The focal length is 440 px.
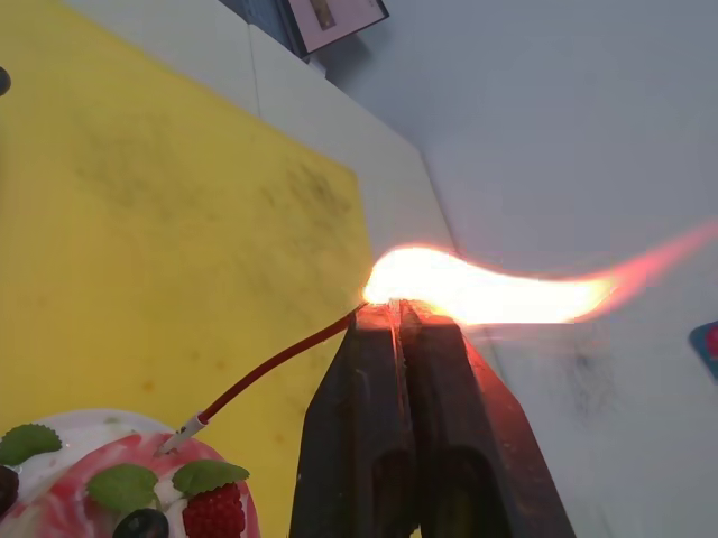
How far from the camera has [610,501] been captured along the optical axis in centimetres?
51.3

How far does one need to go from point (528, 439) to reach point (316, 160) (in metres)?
0.463

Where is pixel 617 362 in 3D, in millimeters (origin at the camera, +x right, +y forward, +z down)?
(332, 550, 128)

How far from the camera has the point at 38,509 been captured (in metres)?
0.131

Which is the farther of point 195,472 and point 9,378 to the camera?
point 9,378

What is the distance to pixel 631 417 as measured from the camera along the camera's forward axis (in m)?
0.525

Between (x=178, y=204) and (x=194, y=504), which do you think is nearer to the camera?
(x=194, y=504)

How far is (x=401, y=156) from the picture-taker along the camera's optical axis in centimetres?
76.9

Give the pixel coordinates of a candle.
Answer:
(259,371)

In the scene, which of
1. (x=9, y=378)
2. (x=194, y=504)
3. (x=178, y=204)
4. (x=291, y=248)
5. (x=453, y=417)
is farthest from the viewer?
(x=291, y=248)

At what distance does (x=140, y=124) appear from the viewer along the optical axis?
0.321 meters

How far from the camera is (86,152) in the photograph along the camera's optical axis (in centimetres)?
27.4

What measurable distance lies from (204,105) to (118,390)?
271 millimetres

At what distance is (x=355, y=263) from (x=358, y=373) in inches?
15.21

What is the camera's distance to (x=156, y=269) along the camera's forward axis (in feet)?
0.888

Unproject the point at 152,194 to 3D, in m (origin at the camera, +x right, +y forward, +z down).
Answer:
(-0.142, 0.298, -0.047)

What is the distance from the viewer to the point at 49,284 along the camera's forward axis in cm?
21.8

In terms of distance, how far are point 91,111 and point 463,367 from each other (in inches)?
12.65
